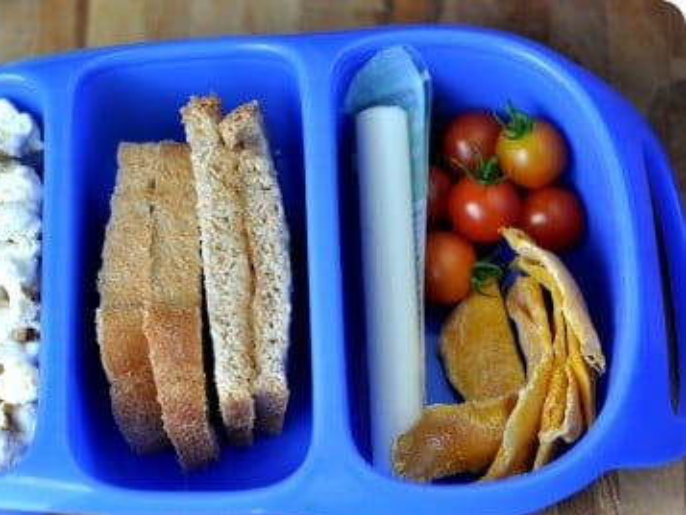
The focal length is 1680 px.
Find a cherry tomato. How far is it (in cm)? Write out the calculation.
Position in the image: (531, 150)
Edge pixels: (508, 106), (550, 183)
Size in the image = √((550 − 508)² + (183 − 106)²) = 88 px
Physical size ≈ 2.7 cm
Depth = focal length × physical size / size in the image = 1680 × 2.7 / 88 = 51.5 cm
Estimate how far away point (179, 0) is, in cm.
59.1
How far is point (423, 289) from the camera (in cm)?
52.4
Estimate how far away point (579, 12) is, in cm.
57.5
